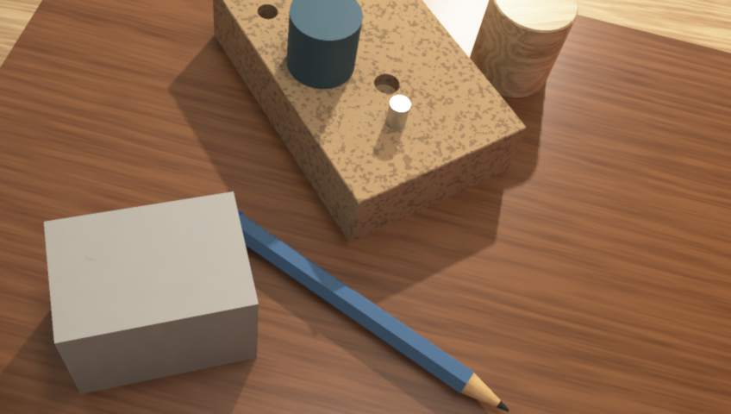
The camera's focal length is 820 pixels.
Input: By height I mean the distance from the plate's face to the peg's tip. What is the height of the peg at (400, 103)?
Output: 0.013 m
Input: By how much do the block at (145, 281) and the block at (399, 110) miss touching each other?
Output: 0.046 m
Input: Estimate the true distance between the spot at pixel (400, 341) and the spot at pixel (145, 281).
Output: 0.102 m
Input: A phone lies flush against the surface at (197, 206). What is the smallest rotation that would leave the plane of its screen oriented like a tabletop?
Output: 0°
